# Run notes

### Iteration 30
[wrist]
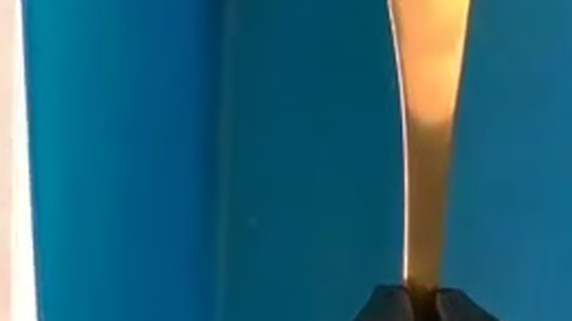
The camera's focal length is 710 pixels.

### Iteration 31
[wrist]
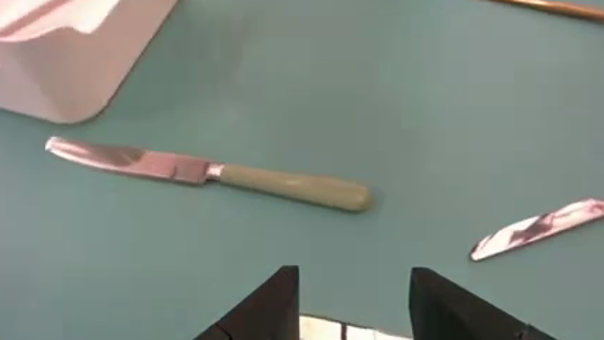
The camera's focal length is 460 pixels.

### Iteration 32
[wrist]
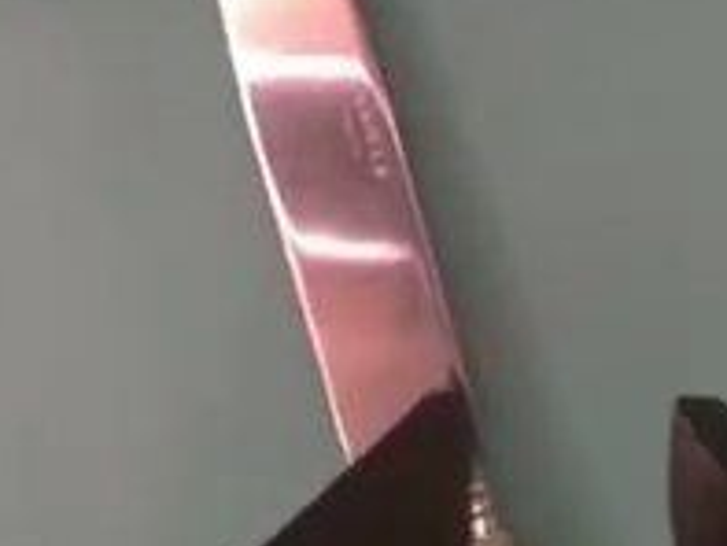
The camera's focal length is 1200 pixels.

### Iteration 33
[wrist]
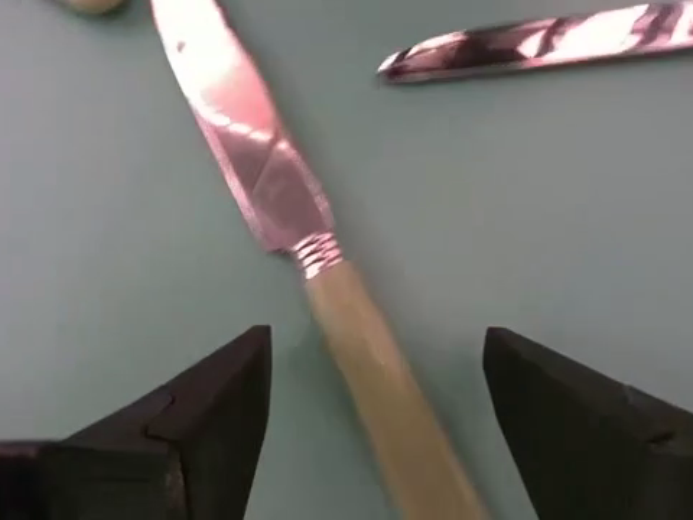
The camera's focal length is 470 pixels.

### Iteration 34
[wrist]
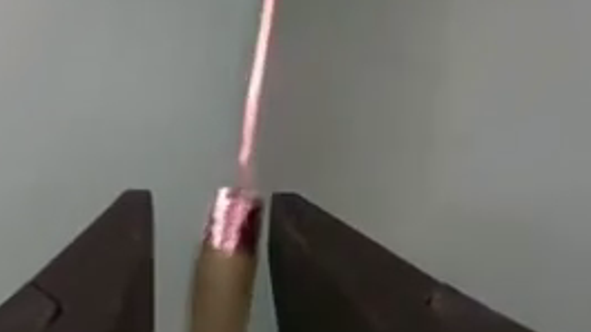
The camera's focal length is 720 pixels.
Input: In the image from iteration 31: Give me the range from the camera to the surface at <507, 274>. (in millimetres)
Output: Seen from the camera, the surface at <507, 274> lies at a depth of 264 millimeters.
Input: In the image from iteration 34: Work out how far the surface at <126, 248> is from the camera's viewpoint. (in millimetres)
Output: Along the camera's viewing axis, the surface at <126, 248> is 82 millimeters out.
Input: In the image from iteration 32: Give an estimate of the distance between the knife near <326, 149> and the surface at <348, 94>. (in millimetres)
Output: distance from the knife near <326, 149> to the surface at <348, 94> is roughly 7 millimeters
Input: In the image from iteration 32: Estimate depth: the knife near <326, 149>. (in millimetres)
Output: Measured from the camera, the knife near <326, 149> is 150 millimeters away.
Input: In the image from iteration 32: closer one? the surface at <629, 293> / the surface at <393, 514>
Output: Between the surface at <629, 293> and the surface at <393, 514>, the one more in the foreground is the surface at <393, 514>.
